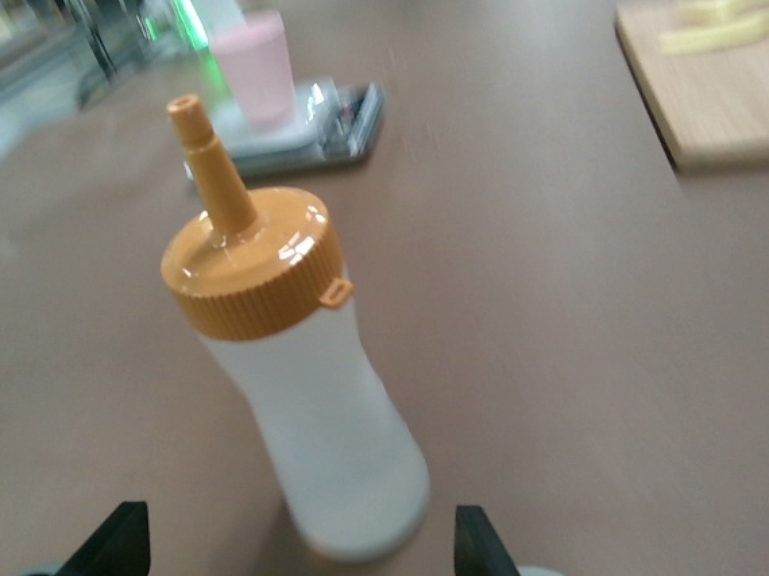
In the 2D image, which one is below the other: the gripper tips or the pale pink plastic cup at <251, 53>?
the gripper tips
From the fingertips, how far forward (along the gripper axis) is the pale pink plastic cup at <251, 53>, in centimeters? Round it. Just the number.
35
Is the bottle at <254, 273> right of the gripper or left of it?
left
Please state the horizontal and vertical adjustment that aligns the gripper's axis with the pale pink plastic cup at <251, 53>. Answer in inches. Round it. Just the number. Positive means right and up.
[-3, 11]
